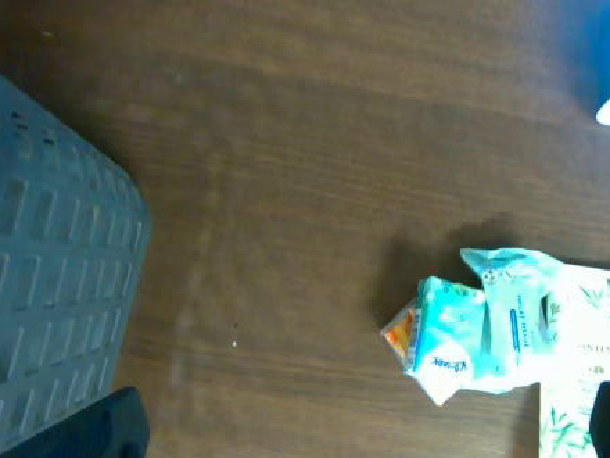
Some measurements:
Left or right: which way does the grey crate at (40, 215) travel to reach the packet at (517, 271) in this shot?
A. left
B. right
B
Does moving the grey crate at (40, 215) to where the packet is mean moving it farther from the camera or closer to the camera?
A. closer
B. farther
B
